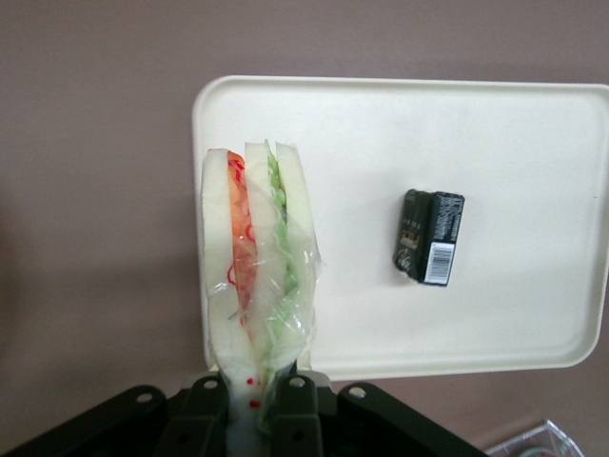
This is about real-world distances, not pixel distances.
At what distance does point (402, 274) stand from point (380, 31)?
211mm

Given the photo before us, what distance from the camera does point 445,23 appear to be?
309mm

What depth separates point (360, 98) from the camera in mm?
312

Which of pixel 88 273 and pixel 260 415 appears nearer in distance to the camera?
pixel 260 415

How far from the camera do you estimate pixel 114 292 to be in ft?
1.058

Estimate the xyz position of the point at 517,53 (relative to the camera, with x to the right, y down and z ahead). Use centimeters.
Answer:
(18.3, -15.6, 31.9)

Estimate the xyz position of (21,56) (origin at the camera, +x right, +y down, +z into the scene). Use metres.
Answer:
(-0.221, -0.137, 0.286)

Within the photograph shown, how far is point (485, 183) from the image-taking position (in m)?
0.334

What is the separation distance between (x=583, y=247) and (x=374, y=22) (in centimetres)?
28.8

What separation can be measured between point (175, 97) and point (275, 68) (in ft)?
0.280

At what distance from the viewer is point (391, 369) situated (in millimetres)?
356

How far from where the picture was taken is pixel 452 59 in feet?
1.032

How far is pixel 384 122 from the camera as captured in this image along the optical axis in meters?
0.317

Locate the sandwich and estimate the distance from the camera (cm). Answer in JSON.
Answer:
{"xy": [255, 258], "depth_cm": 15.3}

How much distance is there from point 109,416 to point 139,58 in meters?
0.283

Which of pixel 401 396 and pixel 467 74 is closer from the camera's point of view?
pixel 467 74

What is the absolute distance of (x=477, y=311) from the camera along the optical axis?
35.5 cm

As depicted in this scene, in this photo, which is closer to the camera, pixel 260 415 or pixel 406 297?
pixel 260 415
